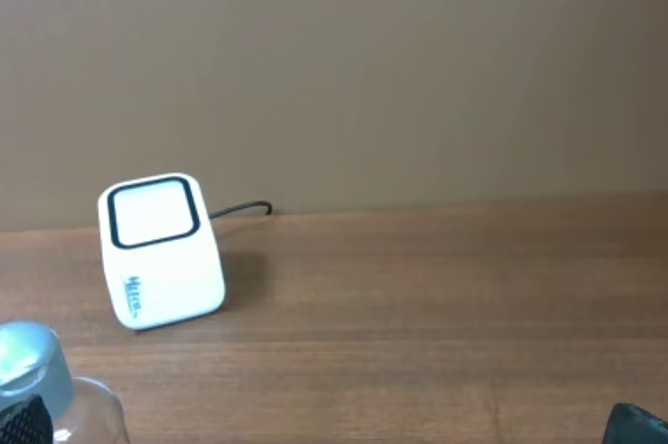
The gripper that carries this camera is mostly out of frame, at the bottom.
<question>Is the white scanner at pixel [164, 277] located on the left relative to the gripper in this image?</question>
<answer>yes</answer>
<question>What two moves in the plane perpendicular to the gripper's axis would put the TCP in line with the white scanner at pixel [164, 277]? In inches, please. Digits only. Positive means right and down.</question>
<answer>[-5.1, 6.1]</answer>
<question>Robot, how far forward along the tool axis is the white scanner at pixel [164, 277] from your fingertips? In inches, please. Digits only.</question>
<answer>12.5</answer>
